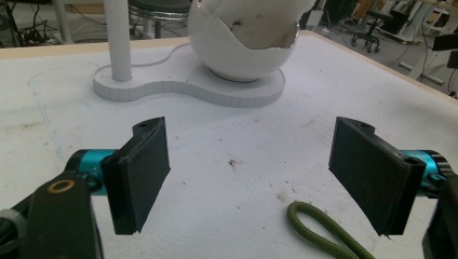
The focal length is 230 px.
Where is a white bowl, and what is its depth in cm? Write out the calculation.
Pixel: (241, 64)
Endpoints: (189, 34), (287, 58)
Apparent size = √((287 − 189)² + (58 − 34)²) = 101 px
Physical size ≈ 11.7 cm
Distance = focal length × physical size / apparent size = 230 × 11.7 / 101 = 26.6 cm
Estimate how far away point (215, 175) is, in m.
0.196
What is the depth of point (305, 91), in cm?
36.3
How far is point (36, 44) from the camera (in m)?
1.409
